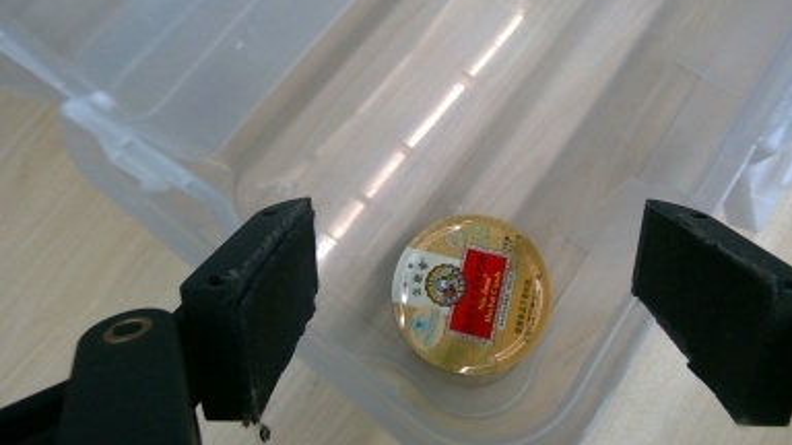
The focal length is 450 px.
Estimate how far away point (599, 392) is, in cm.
20.8
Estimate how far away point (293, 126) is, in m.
0.250
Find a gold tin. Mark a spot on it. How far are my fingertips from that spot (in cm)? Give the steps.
Where the fingertips would meet: pixel (475, 227), depth ≈ 11.4 cm
Gold tin: pixel (473, 295), depth ≈ 19.6 cm
Ahead = object depth − fingertip depth = 19.6 − 11.4 = 8.2 cm
Right of the fingertips ≈ 0.6 cm
Down from the fingertips ≈ 3.5 cm
Distance = √(ahead² + right² + down²) = √(8.2² + 0.6² + 3.5²) = 8.9 cm
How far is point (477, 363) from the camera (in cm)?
18.9
